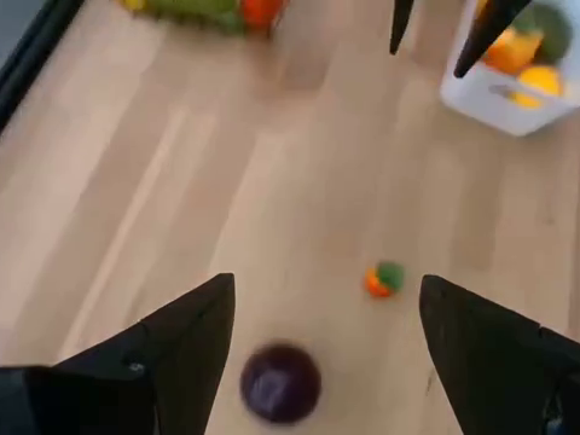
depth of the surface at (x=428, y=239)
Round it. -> 0.42 metres
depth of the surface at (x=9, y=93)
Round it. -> 0.40 metres
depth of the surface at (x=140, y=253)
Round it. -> 0.38 metres
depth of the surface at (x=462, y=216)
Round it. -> 0.43 metres
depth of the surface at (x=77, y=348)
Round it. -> 0.35 metres
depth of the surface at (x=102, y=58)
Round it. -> 0.43 metres
